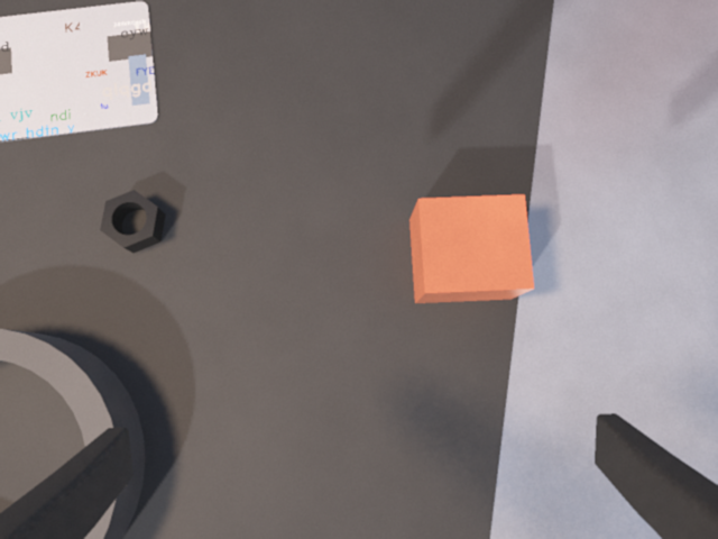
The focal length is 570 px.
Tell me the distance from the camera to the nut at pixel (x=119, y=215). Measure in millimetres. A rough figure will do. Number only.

213

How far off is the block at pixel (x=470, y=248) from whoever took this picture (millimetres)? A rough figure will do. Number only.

191

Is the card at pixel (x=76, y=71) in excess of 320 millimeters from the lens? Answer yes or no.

no

